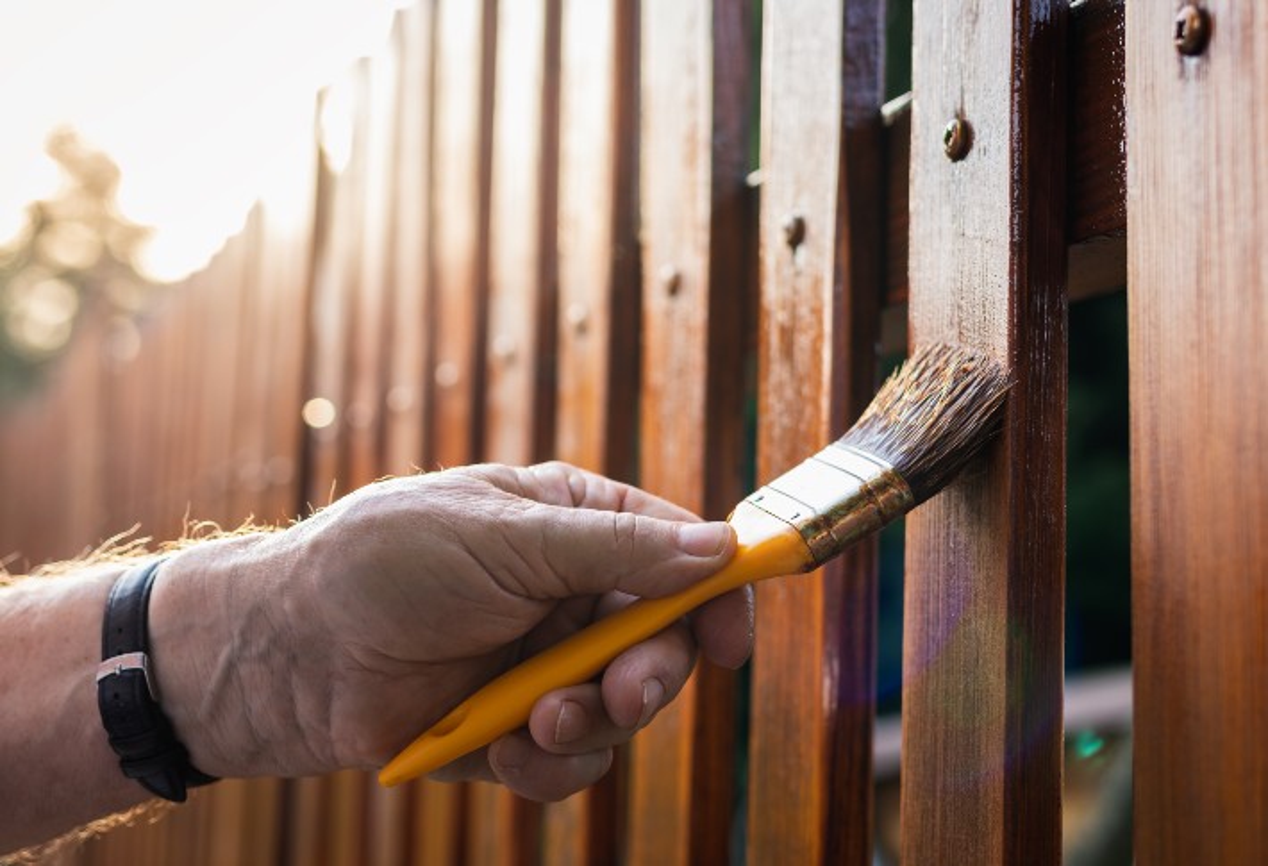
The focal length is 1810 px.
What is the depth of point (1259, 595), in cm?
39.8
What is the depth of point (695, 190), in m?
0.603
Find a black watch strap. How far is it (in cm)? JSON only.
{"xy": [140, 693], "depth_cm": 56.4}
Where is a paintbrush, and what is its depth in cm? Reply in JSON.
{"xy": [765, 532], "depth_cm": 47.0}
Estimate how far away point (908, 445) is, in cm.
45.6
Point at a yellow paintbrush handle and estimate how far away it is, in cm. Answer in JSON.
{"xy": [597, 650], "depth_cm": 48.4}
